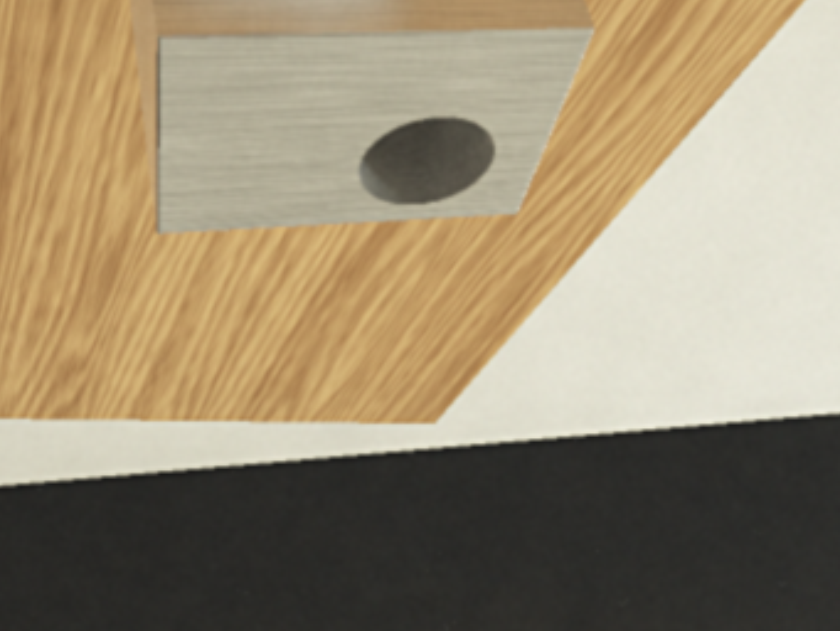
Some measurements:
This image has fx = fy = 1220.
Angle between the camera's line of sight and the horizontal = 30 deg
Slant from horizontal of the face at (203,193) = 0 deg
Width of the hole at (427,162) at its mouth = 2.9 cm
